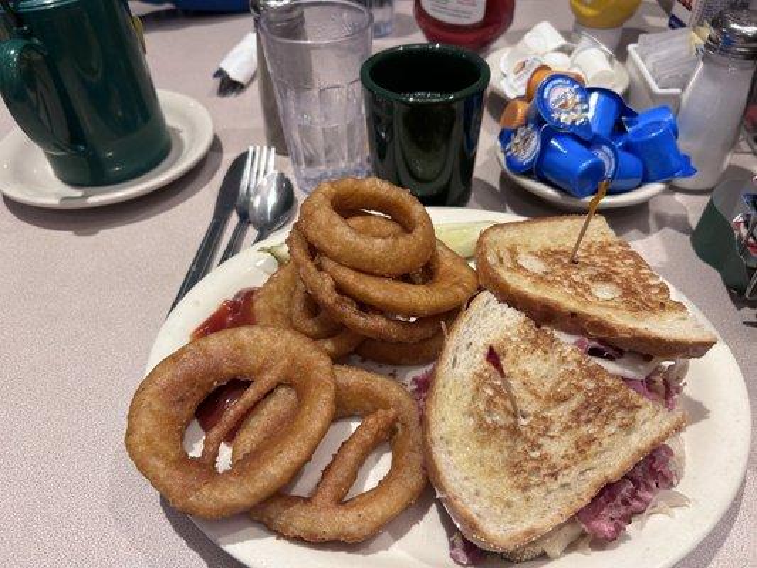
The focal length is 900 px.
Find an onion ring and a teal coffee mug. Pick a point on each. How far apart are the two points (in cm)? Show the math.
Onion ring: pixel (195, 384), depth ≈ 46.4 cm
Teal coffee mug: pixel (425, 118), depth ≈ 56.6 cm
Gap across the image ≈ 20.0 cm
Depth gap = 56.6 - 46.4 = 10.2 cm
Distance = √(gap across the image² + depth gap²) = √(20.0² + 10.2²) = 22.5 cm
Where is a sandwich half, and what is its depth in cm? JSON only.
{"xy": [534, 433], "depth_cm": 45.3}
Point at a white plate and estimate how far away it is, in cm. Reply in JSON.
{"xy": [577, 202], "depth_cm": 60.5}
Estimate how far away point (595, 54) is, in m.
0.730
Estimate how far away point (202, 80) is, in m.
0.830
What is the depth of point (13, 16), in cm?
55.4
